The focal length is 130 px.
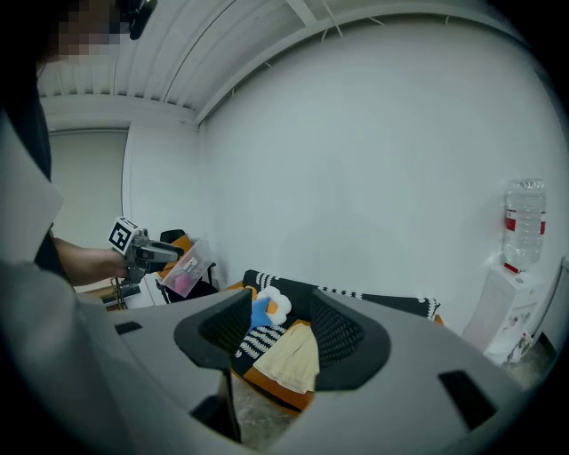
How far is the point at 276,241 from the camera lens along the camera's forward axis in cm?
112.2

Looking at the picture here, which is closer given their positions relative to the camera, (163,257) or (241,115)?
(163,257)

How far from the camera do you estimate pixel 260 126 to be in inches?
43.27

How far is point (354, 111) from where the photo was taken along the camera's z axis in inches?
25.53

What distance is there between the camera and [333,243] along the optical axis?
2.777 feet

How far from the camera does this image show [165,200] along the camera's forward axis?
137.4 centimetres

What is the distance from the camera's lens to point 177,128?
1425mm

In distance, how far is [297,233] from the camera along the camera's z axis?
0.999 m

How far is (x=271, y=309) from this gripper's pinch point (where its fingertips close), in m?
1.074

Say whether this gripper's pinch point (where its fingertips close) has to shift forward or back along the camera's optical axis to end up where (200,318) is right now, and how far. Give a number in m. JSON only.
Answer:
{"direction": "back", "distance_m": 0.050}

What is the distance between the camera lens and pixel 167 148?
4.443ft

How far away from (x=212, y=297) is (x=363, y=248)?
0.851 meters

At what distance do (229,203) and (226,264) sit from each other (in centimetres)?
81.1

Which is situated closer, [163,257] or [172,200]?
[163,257]

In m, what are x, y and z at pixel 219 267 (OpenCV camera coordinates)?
(-0.928, 0.604, 1.783)

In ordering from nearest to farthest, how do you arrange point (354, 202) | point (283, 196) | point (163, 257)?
1. point (163, 257)
2. point (354, 202)
3. point (283, 196)

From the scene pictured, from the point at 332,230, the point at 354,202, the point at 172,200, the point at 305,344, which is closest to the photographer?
the point at 305,344

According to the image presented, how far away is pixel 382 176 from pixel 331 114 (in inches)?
21.52

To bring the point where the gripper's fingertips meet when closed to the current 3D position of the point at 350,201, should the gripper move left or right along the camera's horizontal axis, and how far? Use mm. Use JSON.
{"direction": "right", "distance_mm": 413}

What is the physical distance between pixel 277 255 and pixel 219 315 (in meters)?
1.089

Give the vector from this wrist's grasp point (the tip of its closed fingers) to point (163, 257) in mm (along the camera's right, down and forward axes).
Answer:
(-286, 25, 152)

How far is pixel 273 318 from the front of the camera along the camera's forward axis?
2.993ft

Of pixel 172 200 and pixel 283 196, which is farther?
pixel 172 200

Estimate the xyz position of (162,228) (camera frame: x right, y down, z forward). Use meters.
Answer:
(-1.500, 0.046, 1.330)

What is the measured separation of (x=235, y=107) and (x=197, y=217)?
154.5 cm

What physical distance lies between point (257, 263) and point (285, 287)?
0.403m

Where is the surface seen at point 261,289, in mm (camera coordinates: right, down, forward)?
(-201, 591, 1160)
